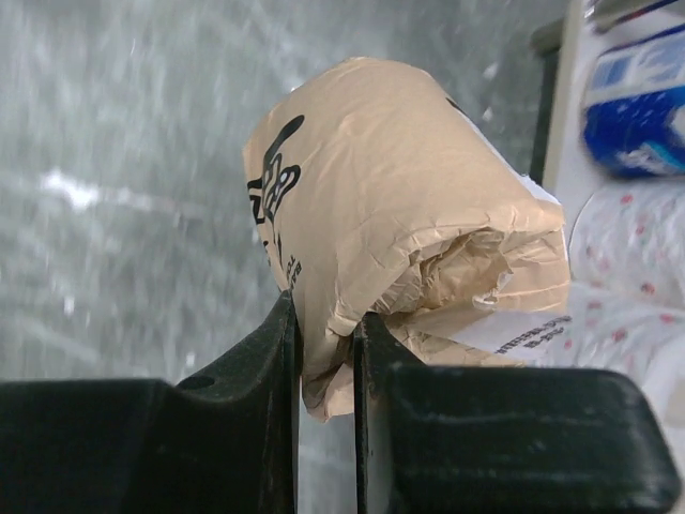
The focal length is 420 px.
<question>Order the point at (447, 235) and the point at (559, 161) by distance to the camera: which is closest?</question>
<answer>The point at (447, 235).</answer>
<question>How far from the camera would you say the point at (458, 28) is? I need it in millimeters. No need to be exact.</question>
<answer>369 mm.</answer>
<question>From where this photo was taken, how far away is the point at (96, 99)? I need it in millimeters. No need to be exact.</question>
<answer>288 mm.</answer>
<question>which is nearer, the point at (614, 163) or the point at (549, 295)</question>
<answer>The point at (549, 295).</answer>
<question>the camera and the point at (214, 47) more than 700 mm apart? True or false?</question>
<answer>False.</answer>
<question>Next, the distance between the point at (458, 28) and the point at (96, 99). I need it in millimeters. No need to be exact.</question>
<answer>297 mm.</answer>
